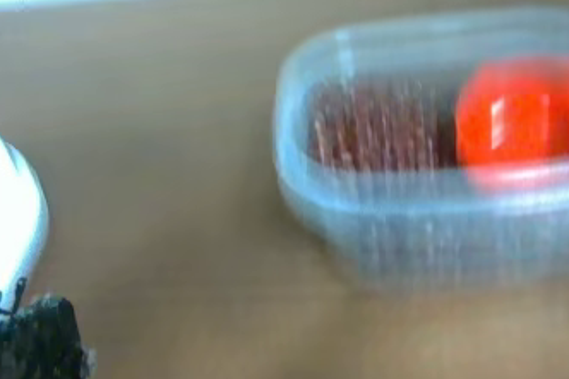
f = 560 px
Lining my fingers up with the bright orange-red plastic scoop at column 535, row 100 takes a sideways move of 8.3 centimetres right.
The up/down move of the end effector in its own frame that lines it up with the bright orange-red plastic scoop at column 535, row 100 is 2.4 centimetres down.
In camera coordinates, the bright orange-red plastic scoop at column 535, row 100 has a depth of 25.6 centimetres.
